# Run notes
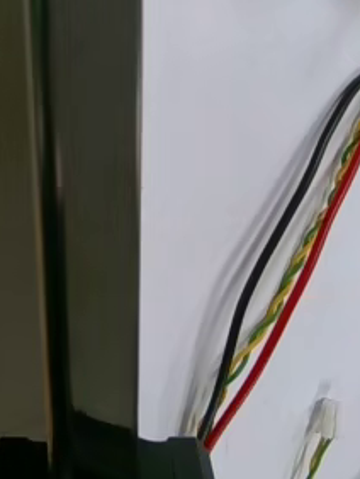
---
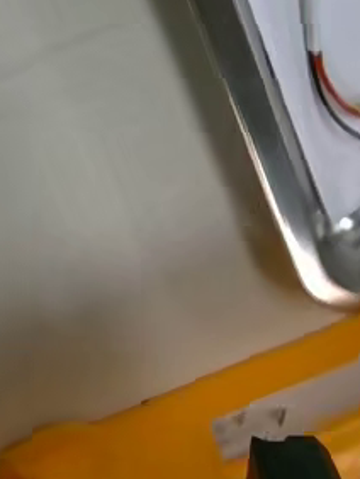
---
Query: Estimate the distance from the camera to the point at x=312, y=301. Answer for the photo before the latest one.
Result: The range from the camera to the point at x=312, y=301 is 207 mm.
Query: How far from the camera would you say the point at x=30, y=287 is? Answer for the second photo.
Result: In camera coordinates, the point at x=30, y=287 has a depth of 253 mm.
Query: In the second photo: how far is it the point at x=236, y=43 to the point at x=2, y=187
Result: From the point at x=236, y=43 to the point at x=2, y=187 it is 93 mm.
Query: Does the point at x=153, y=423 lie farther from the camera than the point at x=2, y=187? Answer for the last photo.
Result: Yes.
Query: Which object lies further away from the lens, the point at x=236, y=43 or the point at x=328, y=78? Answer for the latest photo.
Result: Comparing the point at x=236, y=43 with the point at x=328, y=78, the object at greater depth is the point at x=328, y=78.
